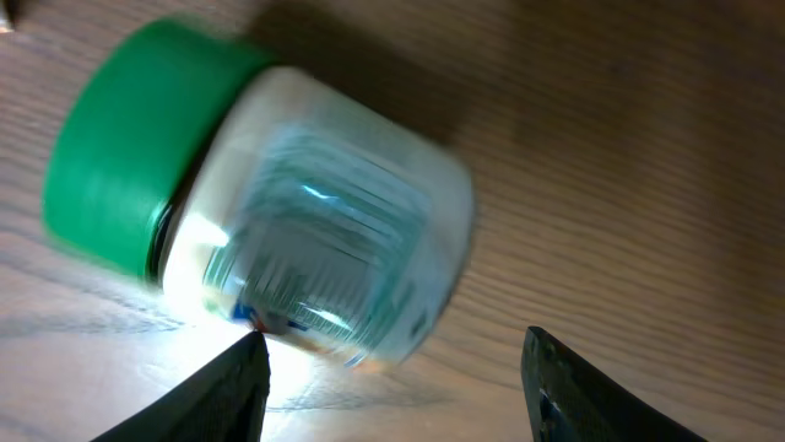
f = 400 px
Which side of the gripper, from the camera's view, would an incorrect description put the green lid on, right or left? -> Right.
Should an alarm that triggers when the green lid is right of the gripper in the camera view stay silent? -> Yes.
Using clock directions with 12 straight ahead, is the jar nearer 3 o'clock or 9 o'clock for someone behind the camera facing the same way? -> 9 o'clock.
